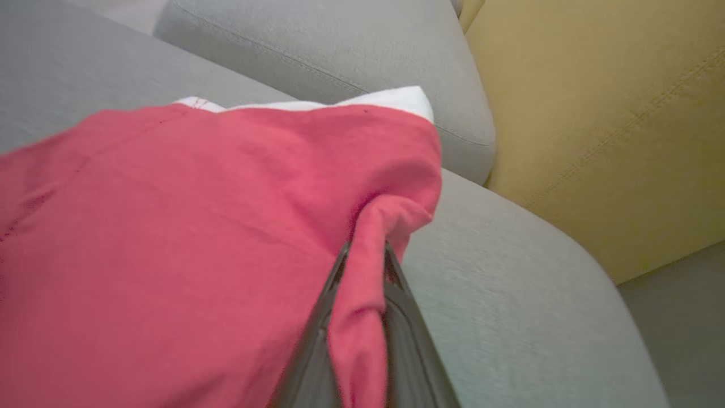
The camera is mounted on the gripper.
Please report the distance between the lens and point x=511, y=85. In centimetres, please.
57.6 centimetres
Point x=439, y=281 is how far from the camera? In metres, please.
0.176 metres
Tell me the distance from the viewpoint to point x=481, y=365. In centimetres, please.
15.2 centimetres
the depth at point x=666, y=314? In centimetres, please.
43.4 centimetres
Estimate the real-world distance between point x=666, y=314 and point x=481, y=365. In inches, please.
20.6 inches
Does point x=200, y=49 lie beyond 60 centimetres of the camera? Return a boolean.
false
